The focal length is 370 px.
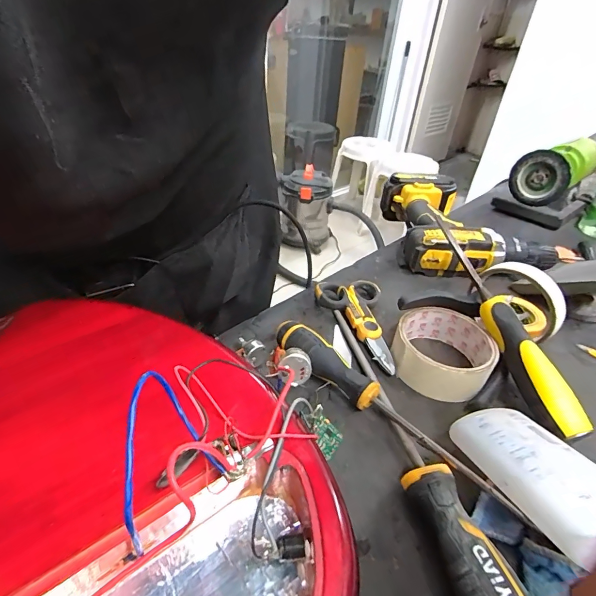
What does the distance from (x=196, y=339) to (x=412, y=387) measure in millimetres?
193

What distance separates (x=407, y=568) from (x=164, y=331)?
22.0 centimetres

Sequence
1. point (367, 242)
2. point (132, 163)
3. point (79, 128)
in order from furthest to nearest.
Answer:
1. point (367, 242)
2. point (132, 163)
3. point (79, 128)

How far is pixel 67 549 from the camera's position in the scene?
16.7 cm

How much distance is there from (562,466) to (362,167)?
2.681 meters

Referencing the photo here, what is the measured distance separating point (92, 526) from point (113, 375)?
0.303 feet

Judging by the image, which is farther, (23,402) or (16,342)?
(16,342)

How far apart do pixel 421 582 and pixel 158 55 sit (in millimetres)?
303

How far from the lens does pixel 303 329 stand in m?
0.333

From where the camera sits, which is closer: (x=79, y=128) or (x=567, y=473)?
(x=79, y=128)

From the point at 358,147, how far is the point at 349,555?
2.325 meters

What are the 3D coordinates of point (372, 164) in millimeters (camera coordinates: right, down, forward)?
(425, -758, 2109)

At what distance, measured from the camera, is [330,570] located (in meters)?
0.167

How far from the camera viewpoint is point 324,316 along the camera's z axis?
406mm

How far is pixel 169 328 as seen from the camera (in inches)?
11.05

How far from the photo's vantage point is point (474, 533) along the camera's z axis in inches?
8.49

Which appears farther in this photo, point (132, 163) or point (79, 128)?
point (132, 163)

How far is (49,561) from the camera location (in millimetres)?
164

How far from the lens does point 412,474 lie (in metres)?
0.250

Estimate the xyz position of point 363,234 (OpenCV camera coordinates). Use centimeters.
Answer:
(39.6, -38.4, 223.9)

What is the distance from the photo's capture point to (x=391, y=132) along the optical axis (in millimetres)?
2615

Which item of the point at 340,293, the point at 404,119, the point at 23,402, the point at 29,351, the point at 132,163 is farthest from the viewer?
the point at 404,119

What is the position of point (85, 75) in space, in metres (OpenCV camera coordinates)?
(-0.083, -0.086, 0.145)
